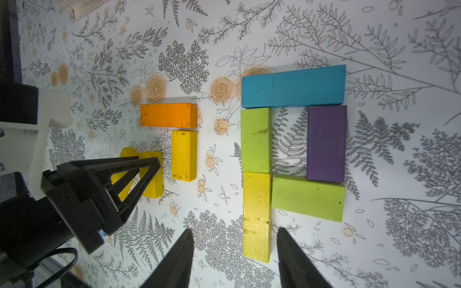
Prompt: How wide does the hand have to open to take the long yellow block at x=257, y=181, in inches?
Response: 1.1

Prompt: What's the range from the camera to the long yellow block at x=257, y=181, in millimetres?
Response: 165

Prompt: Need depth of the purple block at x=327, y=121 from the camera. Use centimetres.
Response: 13.6

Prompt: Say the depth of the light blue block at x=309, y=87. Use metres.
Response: 0.140

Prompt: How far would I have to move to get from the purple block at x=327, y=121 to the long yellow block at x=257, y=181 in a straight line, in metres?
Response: 0.082

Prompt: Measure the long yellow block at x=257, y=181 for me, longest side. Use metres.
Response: 0.088

